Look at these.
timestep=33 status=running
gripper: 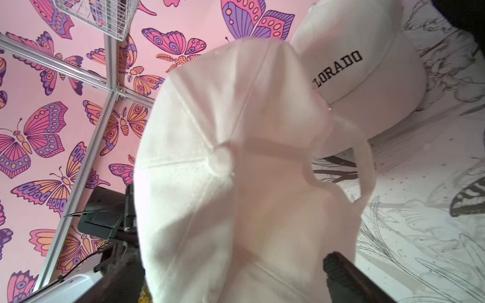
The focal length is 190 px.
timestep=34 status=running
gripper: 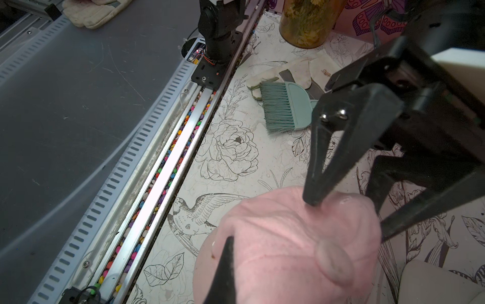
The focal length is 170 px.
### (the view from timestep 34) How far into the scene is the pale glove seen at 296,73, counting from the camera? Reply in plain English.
The camera is separated from the pale glove seen at 296,73 by 0.437 m.

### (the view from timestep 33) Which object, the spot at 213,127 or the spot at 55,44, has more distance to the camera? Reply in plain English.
Of the spot at 213,127 and the spot at 55,44, the one sitting further away is the spot at 55,44.

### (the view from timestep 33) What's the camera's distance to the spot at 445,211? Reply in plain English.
The distance between the lens and the spot at 445,211 is 0.194 m.

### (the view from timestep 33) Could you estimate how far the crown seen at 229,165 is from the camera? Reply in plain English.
The distance from the camera to the crown seen at 229,165 is 0.089 m.

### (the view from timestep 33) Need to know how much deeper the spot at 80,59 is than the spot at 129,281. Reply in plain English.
Behind the spot at 129,281, at a greater camera distance, sits the spot at 80,59, by 0.553 m.

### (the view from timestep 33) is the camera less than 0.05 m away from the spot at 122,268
No

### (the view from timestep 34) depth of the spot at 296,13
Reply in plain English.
Along the camera's viewing axis, the spot at 296,13 is 0.433 m out.

